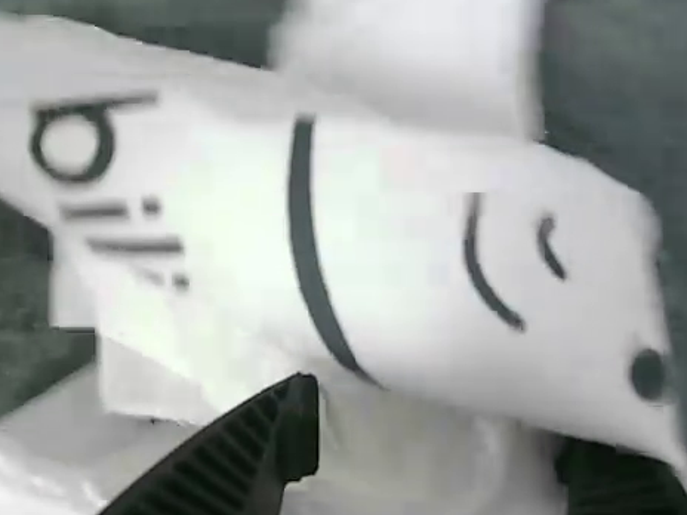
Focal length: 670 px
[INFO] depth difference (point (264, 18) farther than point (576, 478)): 75 mm
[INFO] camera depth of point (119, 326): 177 mm
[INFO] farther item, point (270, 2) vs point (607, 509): Point (270, 2)
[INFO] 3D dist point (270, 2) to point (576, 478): 135 mm
